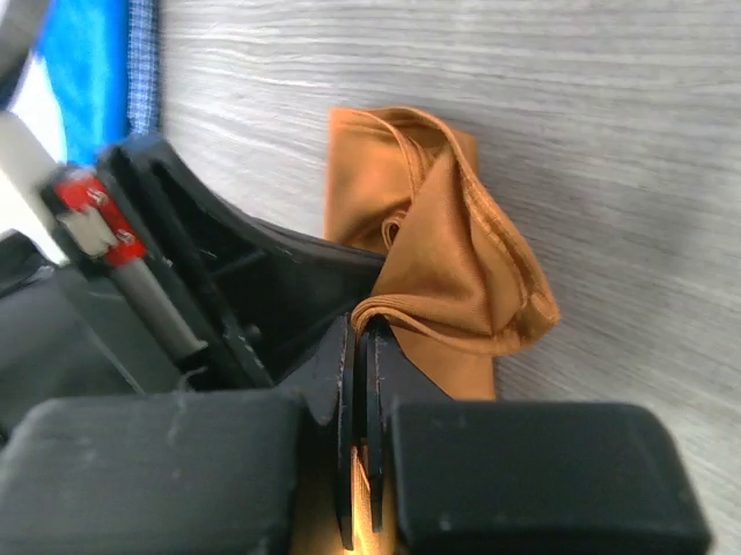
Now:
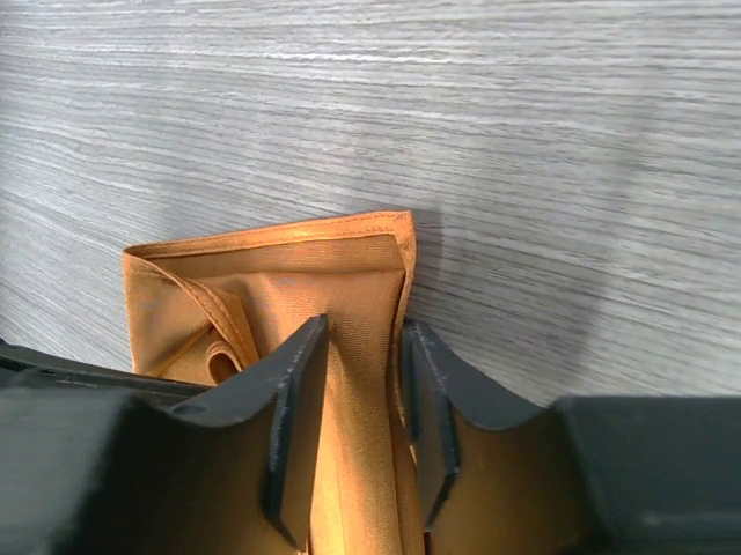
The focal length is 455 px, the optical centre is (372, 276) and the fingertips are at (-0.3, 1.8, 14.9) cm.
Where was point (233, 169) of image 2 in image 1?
[426, 47]
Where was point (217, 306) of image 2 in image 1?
[422, 179]
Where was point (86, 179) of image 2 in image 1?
[257, 82]
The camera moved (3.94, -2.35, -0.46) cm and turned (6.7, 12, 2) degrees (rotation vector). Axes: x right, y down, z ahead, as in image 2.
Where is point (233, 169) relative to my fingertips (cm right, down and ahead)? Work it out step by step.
Same point in image 1: (426, 47)
Lens distortion: small
Without the rotation = (426, 47) rotated by (-6.7, -12, -2) degrees = (323, 111)
Disparity in x = 323 - 233 = 90 px
Pixels from centre = 323 - 372 = -49 px
Depth = (focal length · move right - pixels from centre · move ahead) / disparity = (455 · 3.94 - (-49) · (-0.46)) / 90 = (1792.7 - 22.54) / 90 = 1770.16 / 90 = 19.7 cm
Right of the camera = (x - centre x) · depth / focal length = (233 - 372) · 19.7 / 455 = -6.0 cm
Down from the camera = (y - centre y) · depth / focal length = (169 - 276) · 19.7 / 455 = -4.6 cm
From the fingertips = (right, down, depth) - fingertips = (-6.0, -4.6, 19.7) - (-0.3, 1.8, 14.9) = (-5.7, -6.4, 4.8) cm
Between the fingers? no
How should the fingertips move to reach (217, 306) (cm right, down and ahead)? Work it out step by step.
Same point in image 1: (422, 179)
Lens distortion: small
Without the rotation = (422, 179) rotated by (-6.7, -12, -2) degrees = (324, 234)
Disparity in x = 324 - 217 = 107 px
Pixels from centre = 324 - 372 = -48 px
Depth = (focal length · move right - pixels from centre · move ahead) / disparity = (455 · 3.94 - (-48) · (-0.46)) / 107 = (1792.7 - 22.08) / 107 = 1770.62 / 107 = 16.5 cm
Right of the camera = (x - centre x) · depth / focal length = (217 - 372) · 16.5 / 455 = -5.6 cm
Down from the camera = (y - centre y) · depth / focal length = (306 - 276) · 16.5 / 455 = 1.1 cm
From the fingertips = (right, down, depth) - fingertips = (-5.6, 1.1, 16.5) - (-0.3, 1.8, 14.9) = (-5.3, -0.7, 1.6) cm
Between the fingers? no
